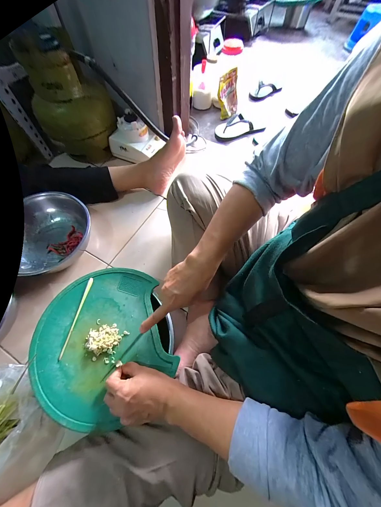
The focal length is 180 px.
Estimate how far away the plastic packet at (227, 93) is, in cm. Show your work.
Edges: (227, 71), (227, 119)
Physical size: about 21.5 cm
Apparent size = 119 - 71 = 48 px
Depth = focal length * physical size / apparent size = 180 * 21.5 / 48 = 80.6 cm
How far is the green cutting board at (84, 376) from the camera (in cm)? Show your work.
Edges: (104, 268), (103, 431)
Physical size: about 33.2 cm
Apparent size = sqrt((104 - 103)^2 + (431 - 268)^2) = 163 px
Depth = focal length * physical size / apparent size = 180 * 33.2 / 163 = 36.7 cm
